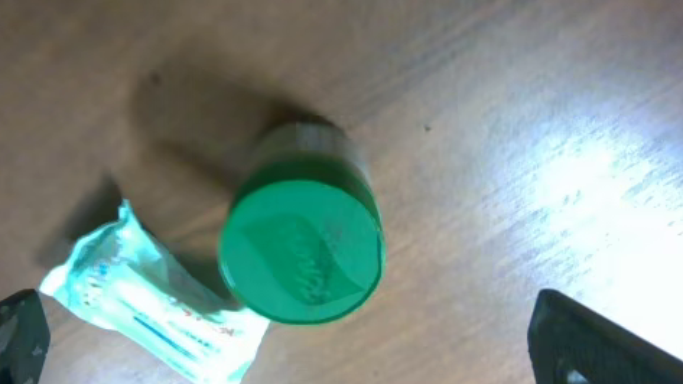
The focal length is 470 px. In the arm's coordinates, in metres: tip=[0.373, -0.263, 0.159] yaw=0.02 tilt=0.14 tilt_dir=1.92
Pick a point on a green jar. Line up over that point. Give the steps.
Green jar: pixel (301, 243)
Where the gripper would land: (303, 164)
Offset right in the picture ~ -0.001 m
Offset up in the picture ~ -0.028 m
Picture right, in the arm's axes = (cos(yaw), sin(yaw)) = (cos(0.02), sin(0.02)) = (1.000, 0.020)
Picture up, in the arm's axes = (-sin(yaw), cos(yaw)) = (-0.020, 1.000)
Move = offset right * picture right + offset up * picture up = -0.001 * (1.000, 0.020) + (-0.028) * (-0.020, 1.000) = (0.000, -0.028) m
Target = tip + move = (0.373, -0.263) + (0.000, -0.028) = (0.373, -0.291) m
Distance to move = sqrt(0.000**2 + (-0.028)**2) = 0.028 m
Lined up before the move (within 0.02 m)? 0.028 >= 0.02, so no
